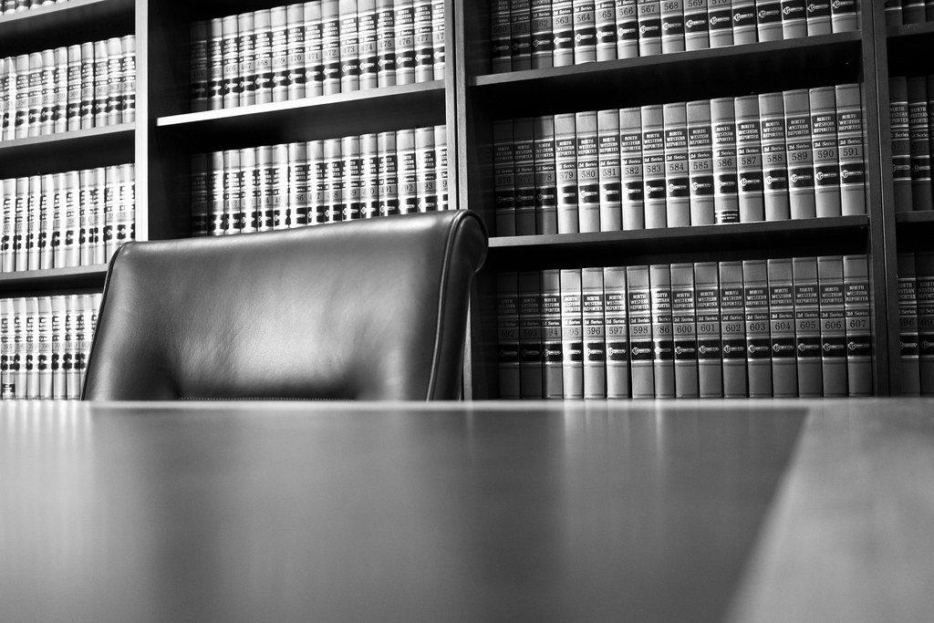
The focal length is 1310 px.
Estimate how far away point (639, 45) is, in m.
2.442
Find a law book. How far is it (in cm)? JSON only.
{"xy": [732, 329], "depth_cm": 238.2}
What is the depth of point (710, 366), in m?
2.383
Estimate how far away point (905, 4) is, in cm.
235.9
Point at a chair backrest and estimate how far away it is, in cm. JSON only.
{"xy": [292, 312], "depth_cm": 179.7}
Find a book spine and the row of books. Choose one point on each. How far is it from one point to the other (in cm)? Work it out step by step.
Book spine: pixel (832, 325), depth ≈ 234.4 cm
Row of books: pixel (688, 331), depth ≈ 240.0 cm
Gap in the image plane ≈ 25.0 cm
Depth gap = 240.0 − 234.4 = 5.6 cm
Straight-line distance = √(gap in the image plane² + depth gap²) = √(25.0² + 5.6²) = 25.6 cm
